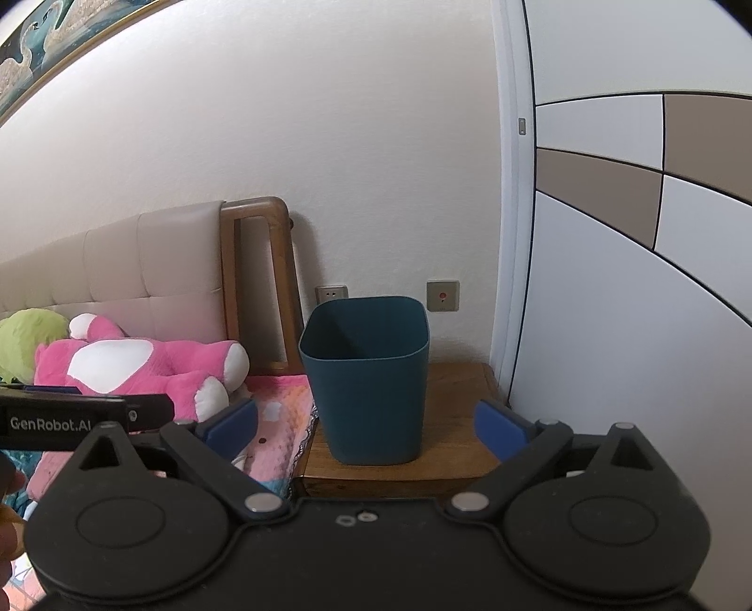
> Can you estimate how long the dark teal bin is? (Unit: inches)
Looks like 13.6 inches.
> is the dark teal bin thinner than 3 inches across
nope
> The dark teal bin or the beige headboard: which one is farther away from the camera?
Probably the beige headboard.
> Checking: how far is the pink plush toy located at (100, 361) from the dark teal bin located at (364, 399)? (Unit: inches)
The distance is about 25.4 inches.
